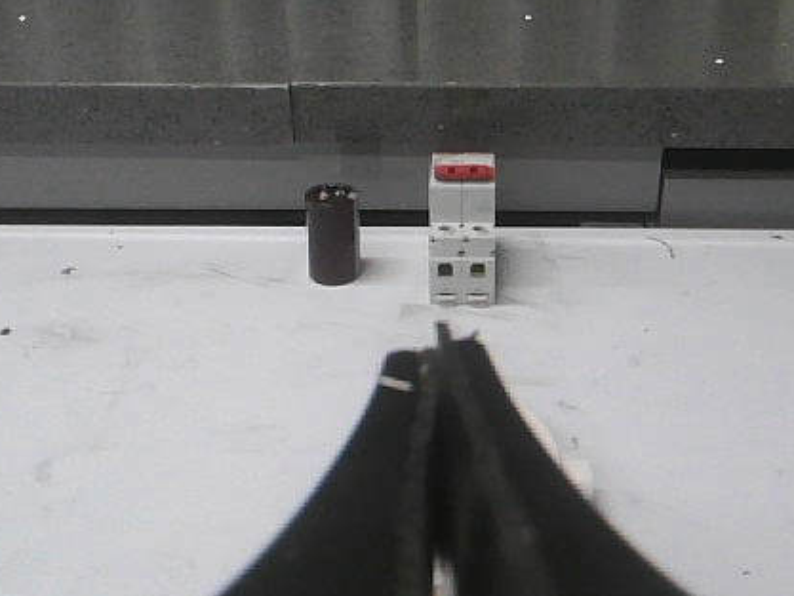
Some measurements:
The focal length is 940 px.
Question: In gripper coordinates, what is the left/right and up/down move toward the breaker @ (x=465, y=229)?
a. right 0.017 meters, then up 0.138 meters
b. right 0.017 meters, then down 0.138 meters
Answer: b

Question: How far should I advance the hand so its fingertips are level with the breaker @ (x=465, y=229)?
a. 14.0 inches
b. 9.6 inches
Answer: a

